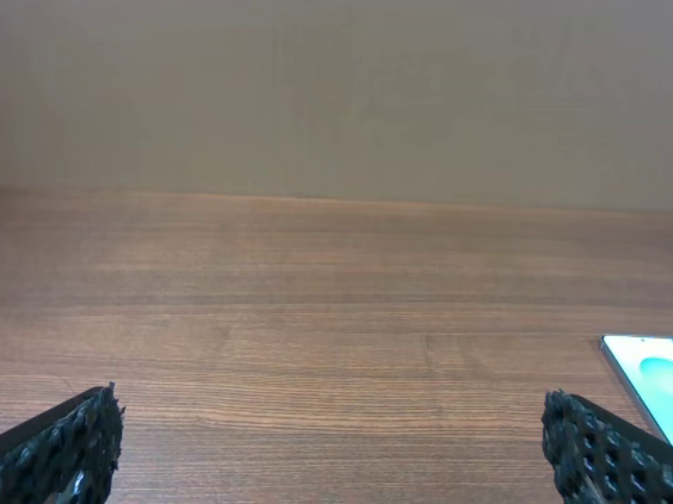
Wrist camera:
Q: the depth at pixel [376, 326], in centimeters? Answer in JSON.
A: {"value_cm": 39.3}
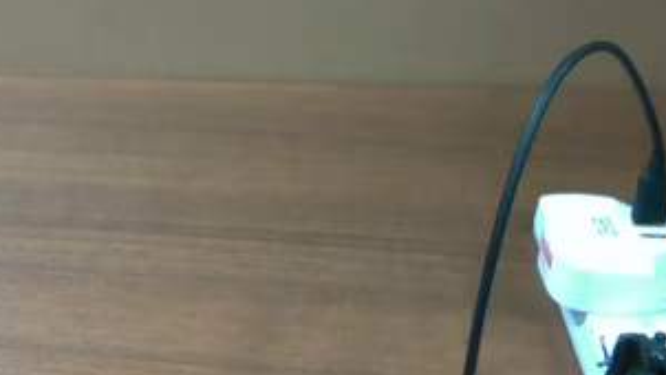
Q: the depth at pixel [541, 12], in centimeters? Answer in JSON.
A: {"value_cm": 61.0}
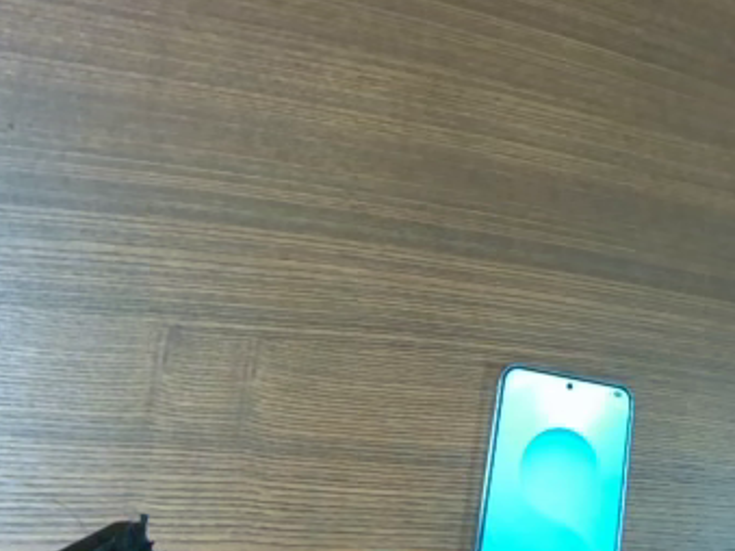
Q: the depth at pixel [430, 174], in centimeters? Answer in JSON.
A: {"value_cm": 35.7}
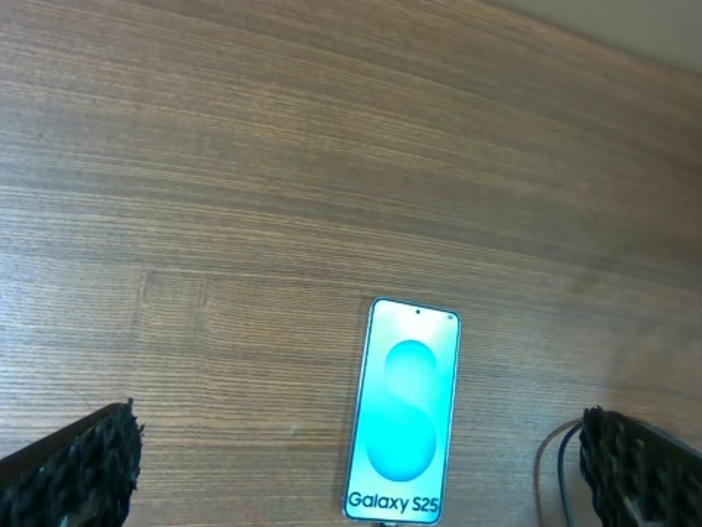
Q: the depth at pixel [236, 116], in centimeters? Answer in JSON.
A: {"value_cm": 34.3}
